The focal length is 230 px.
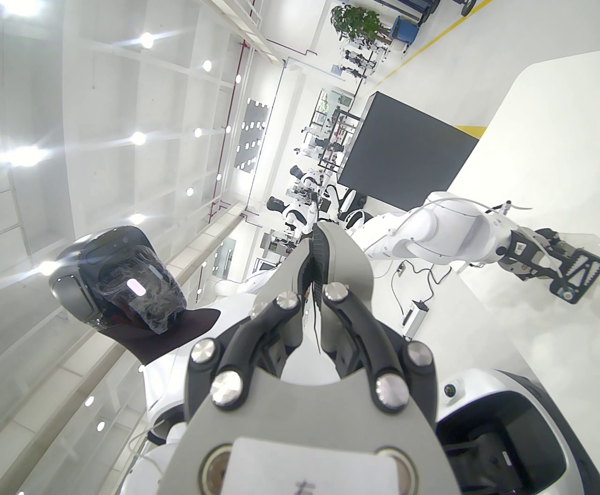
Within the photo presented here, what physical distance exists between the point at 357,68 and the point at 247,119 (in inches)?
130.01

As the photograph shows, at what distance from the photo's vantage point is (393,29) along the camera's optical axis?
14.921 feet

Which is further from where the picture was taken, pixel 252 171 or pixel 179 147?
pixel 252 171

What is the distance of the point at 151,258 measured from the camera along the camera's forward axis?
0.429 m

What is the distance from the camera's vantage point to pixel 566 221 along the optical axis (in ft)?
1.338

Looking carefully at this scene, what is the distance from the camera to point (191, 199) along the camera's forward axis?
588.5cm

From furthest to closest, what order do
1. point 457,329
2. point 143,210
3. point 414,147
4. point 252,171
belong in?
point 252,171, point 143,210, point 414,147, point 457,329

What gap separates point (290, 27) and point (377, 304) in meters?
6.936

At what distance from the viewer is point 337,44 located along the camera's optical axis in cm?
542.6

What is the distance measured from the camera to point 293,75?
5.991 m

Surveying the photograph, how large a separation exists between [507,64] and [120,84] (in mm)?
5078

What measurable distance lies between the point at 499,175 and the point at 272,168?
6923mm

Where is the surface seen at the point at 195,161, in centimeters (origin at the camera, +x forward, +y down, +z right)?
(561.5, -193.1, -295.7)

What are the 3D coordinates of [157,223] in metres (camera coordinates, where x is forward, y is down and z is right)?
(5.003, -0.305, -3.549)

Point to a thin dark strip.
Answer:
[315, 323]

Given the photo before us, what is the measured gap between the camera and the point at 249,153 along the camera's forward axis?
6.949m

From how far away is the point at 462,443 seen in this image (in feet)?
2.442

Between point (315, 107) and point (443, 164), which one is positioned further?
point (315, 107)
